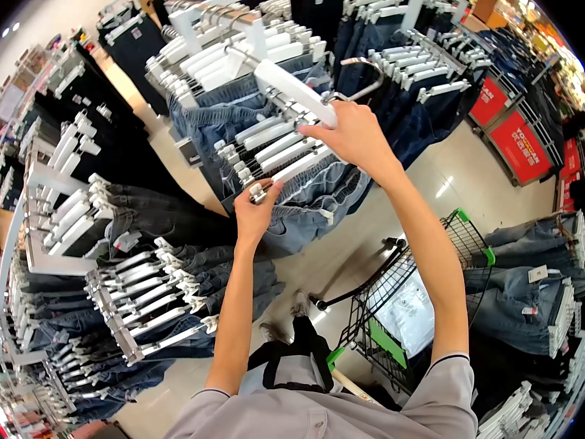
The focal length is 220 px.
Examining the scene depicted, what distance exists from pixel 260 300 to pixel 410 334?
777mm

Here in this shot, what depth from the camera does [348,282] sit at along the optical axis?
1.45 m

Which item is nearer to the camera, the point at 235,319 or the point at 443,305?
the point at 443,305

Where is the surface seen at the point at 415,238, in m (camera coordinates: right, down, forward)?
(0.170, 0.023, 0.274)

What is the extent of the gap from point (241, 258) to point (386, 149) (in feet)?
1.02

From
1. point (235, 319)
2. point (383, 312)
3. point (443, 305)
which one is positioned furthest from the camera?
point (383, 312)

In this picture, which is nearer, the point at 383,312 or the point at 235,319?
the point at 235,319

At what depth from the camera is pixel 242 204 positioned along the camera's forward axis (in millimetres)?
414

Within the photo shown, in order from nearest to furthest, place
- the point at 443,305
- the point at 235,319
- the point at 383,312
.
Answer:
the point at 443,305 < the point at 235,319 < the point at 383,312

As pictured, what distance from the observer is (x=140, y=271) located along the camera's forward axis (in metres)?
0.39

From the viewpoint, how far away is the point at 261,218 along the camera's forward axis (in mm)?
417

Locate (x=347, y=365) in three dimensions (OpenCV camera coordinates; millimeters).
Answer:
(390, 992, 1268)

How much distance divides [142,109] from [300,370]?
2.52m

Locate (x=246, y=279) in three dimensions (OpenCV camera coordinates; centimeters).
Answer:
(-8.8, 11.3, 41.1)

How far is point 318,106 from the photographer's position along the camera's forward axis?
27.3cm

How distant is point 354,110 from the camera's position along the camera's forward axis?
0.26 meters

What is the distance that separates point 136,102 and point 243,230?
240.2cm

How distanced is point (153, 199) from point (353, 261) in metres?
1.37

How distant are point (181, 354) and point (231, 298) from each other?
34.4cm

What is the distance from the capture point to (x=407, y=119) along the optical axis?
0.59 meters

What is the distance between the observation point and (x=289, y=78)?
0.823ft

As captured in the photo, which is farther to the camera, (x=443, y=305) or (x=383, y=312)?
(x=383, y=312)

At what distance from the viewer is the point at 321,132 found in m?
0.30
